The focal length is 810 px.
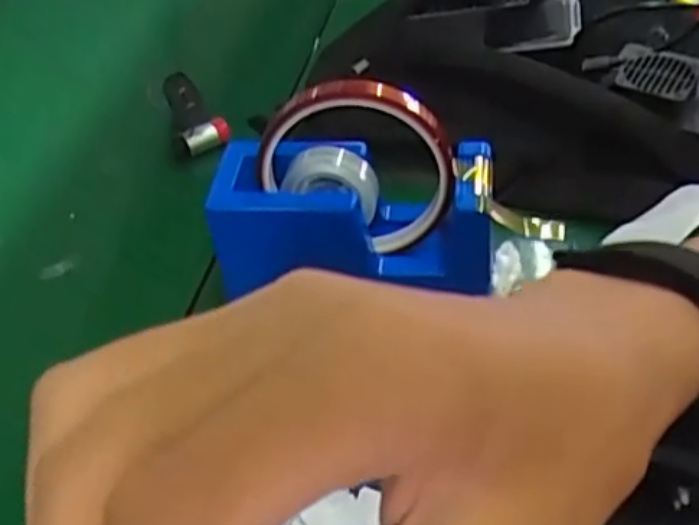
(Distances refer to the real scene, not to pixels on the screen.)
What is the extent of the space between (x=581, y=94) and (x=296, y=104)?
0.187 m

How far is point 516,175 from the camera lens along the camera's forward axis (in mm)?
479

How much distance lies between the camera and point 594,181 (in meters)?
0.456

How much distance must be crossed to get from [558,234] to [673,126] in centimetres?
13.5

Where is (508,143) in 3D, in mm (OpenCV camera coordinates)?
(93, -70, 473)

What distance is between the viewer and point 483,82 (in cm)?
47.1

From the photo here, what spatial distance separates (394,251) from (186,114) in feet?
0.627

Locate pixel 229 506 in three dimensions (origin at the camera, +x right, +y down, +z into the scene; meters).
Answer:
(-0.017, 0.035, 0.116)

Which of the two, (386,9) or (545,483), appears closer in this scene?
(545,483)

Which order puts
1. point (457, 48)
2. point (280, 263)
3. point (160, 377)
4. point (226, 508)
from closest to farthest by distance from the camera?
point (226, 508) → point (160, 377) → point (280, 263) → point (457, 48)

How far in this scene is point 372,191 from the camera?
373 millimetres

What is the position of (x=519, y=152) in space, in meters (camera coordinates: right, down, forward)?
(0.100, -0.065, 0.473)

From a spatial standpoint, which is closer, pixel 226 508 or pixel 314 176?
pixel 226 508

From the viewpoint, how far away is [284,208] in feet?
1.186

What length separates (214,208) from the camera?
36.7 centimetres

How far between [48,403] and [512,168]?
0.373 meters

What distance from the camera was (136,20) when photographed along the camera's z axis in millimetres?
1319

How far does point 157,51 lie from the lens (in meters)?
1.336

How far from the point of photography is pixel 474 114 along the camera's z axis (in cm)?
47.3

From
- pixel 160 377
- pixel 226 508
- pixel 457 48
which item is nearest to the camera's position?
pixel 226 508

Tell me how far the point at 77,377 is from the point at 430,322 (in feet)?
0.215

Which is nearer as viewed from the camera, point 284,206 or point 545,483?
point 545,483

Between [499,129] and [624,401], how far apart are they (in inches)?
12.98
